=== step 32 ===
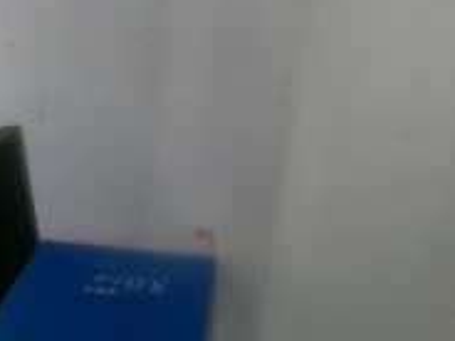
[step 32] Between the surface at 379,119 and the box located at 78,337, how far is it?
about 149 millimeters
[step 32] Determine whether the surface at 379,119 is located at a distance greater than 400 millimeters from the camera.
no
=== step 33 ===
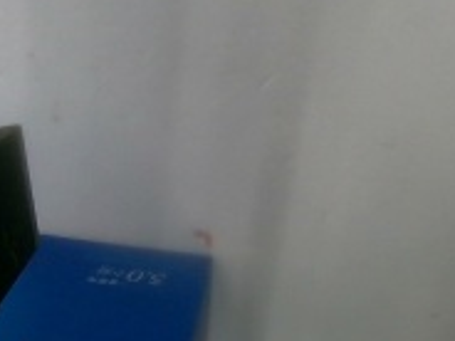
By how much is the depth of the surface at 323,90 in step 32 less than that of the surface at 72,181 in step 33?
44 millimeters
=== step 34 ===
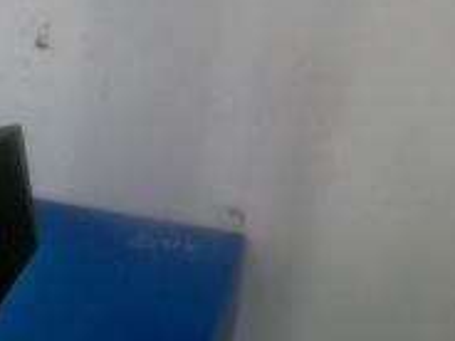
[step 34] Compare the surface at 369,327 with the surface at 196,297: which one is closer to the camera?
the surface at 196,297
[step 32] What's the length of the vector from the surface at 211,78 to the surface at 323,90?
about 48 millimeters
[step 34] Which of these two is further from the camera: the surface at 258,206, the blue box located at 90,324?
the surface at 258,206
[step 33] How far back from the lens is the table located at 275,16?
about 237 millimeters
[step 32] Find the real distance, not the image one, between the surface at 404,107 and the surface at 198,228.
about 108 millimeters
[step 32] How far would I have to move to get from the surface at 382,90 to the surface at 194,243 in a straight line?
about 112 millimeters
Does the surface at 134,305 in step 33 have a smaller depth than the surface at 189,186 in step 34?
yes
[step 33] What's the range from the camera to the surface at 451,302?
about 276 millimeters
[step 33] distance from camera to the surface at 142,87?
about 253 millimeters
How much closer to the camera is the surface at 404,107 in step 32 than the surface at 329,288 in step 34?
60 millimeters
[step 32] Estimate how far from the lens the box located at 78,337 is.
about 203 millimeters
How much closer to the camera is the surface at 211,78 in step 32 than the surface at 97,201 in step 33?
45 millimeters
